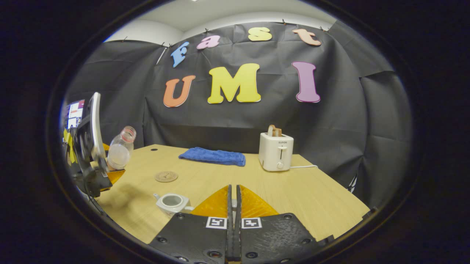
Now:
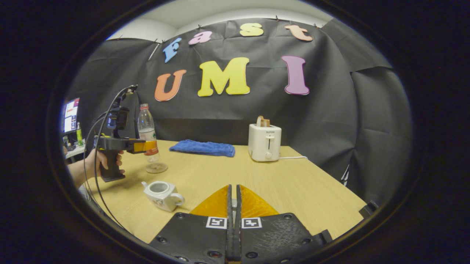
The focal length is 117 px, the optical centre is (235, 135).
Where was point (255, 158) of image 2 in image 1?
[266, 168]
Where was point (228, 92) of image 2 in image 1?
[238, 100]
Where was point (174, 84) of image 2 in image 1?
[183, 90]
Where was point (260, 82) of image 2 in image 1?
[271, 89]
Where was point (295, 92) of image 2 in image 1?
[306, 100]
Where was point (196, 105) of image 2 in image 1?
[206, 112]
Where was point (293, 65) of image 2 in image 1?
[303, 71]
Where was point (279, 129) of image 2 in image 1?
[291, 139]
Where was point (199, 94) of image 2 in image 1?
[209, 100]
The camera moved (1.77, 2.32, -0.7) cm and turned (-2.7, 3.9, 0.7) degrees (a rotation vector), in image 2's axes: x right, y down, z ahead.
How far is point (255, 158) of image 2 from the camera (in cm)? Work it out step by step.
Same point in image 1: (266, 168)
Lens distortion: too large to triangulate
Depth ≈ 50.3 cm
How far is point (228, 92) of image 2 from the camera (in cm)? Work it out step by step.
Same point in image 1: (238, 100)
Lens distortion: too large to triangulate
Depth ≈ 69.9 cm
